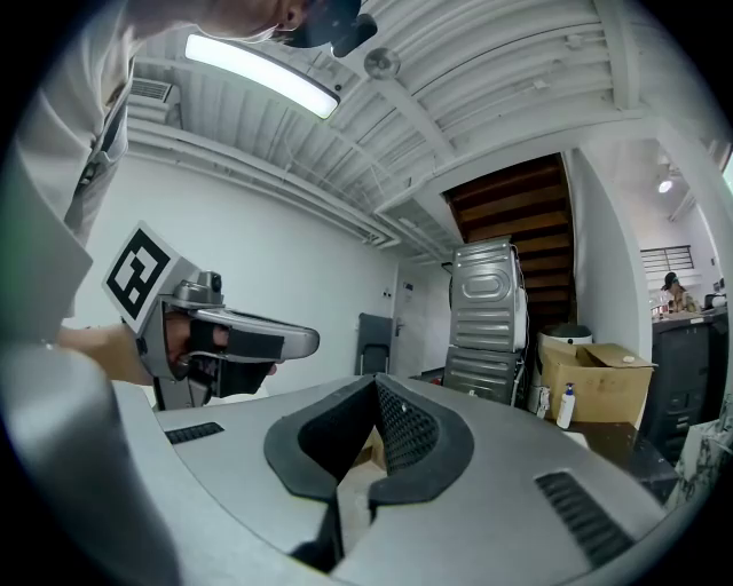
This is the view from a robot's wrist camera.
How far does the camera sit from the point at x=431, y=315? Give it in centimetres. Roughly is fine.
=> about 359 centimetres
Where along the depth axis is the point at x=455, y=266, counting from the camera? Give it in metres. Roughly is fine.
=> about 1.32 metres
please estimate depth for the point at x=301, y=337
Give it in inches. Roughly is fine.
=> about 5 inches
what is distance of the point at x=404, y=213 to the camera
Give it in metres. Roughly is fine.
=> about 2.30 metres
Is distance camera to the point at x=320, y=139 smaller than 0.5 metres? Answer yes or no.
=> no
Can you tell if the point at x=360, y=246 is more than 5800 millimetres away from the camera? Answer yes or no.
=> no
